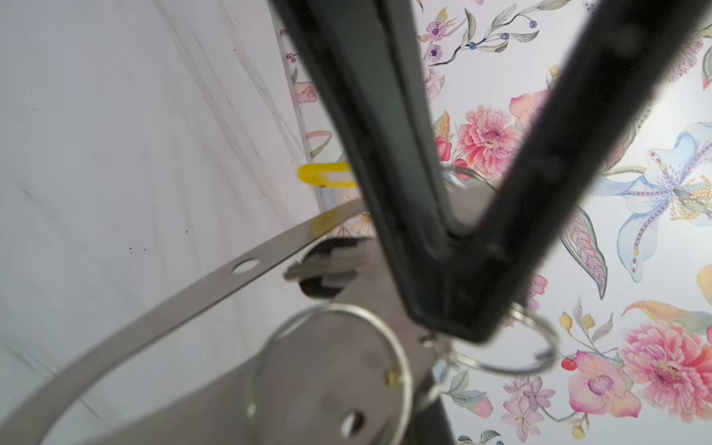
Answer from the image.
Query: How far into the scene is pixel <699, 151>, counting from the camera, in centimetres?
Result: approximately 46.4 cm
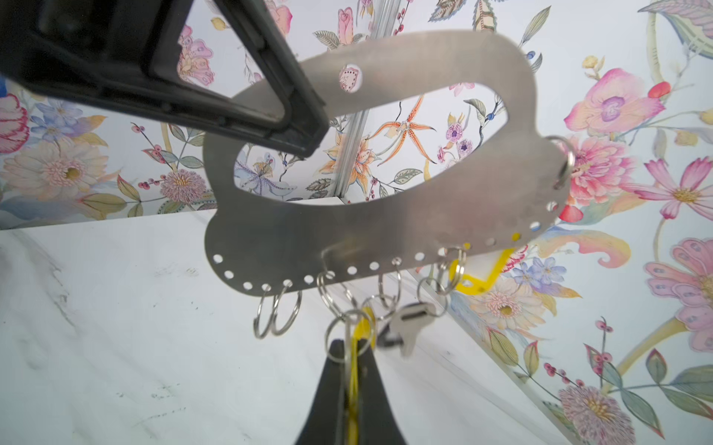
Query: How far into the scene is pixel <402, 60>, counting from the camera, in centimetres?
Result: approximately 8.5 cm
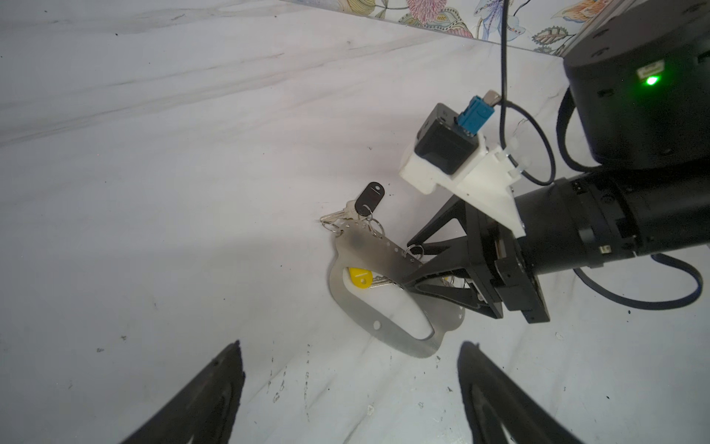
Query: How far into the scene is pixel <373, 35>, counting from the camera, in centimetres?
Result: approximately 43.5 cm
